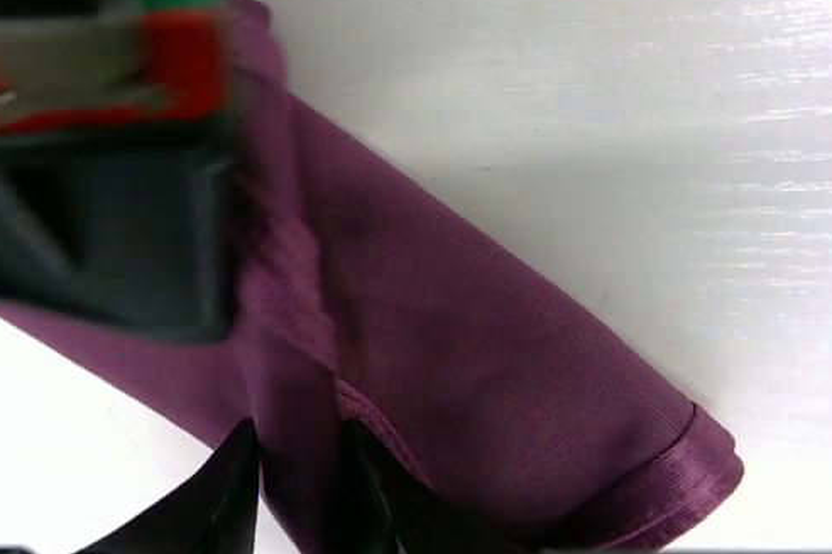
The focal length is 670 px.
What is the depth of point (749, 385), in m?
0.12
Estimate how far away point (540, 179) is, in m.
0.12
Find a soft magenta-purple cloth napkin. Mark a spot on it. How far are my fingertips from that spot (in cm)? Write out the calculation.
Where the fingertips would meet: pixel (318, 439), depth ≈ 14.9 cm
Soft magenta-purple cloth napkin: pixel (388, 315), depth ≈ 13.2 cm
Ahead = object depth − fingertip depth = 13.2 − 14.9 = -1.7 cm
Right of the fingertips ≈ 1.4 cm
Down from the fingertips ≈ -2.7 cm
Straight-line distance = √(ahead² + right² + down²) = √((-1.7)² + 1.4² + (-2.7)²) = 3.5 cm
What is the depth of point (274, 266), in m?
0.12
